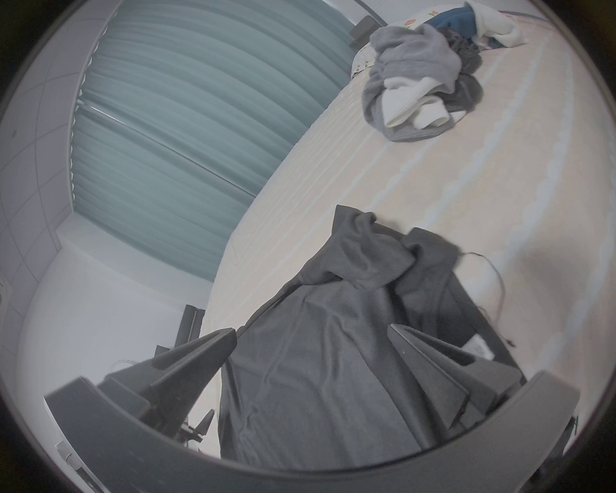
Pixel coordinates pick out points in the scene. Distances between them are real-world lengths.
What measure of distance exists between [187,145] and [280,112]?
83.8 cm

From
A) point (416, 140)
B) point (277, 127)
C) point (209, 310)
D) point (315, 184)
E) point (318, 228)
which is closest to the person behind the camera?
point (416, 140)

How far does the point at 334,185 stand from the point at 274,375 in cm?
34.6

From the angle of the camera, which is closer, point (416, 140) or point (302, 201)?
point (416, 140)

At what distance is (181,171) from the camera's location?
1.231 meters

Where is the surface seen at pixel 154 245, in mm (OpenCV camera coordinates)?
(-2044, -19, 1727)

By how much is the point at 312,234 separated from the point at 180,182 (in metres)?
1.696

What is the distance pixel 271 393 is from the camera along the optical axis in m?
0.190

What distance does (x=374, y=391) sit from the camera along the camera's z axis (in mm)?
105

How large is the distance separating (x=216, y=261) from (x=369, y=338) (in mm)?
2337

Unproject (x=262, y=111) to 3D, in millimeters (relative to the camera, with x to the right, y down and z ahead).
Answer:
(-347, -1033, 1032)

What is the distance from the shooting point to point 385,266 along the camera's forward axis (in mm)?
121

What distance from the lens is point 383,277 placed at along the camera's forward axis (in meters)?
0.125

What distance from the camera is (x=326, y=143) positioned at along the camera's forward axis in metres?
0.482

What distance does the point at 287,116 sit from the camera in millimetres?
1086

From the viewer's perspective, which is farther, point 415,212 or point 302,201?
point 302,201

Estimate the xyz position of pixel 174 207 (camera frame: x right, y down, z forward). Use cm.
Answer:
(-142.8, -41.4, 146.1)

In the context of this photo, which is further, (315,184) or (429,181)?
(315,184)

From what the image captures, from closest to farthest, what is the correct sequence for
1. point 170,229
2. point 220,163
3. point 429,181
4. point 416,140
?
point 429,181 < point 416,140 < point 220,163 < point 170,229

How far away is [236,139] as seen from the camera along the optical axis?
3.762 feet

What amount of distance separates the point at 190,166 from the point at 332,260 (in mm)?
1688

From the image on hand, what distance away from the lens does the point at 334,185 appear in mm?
318

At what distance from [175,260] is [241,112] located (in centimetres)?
205.8
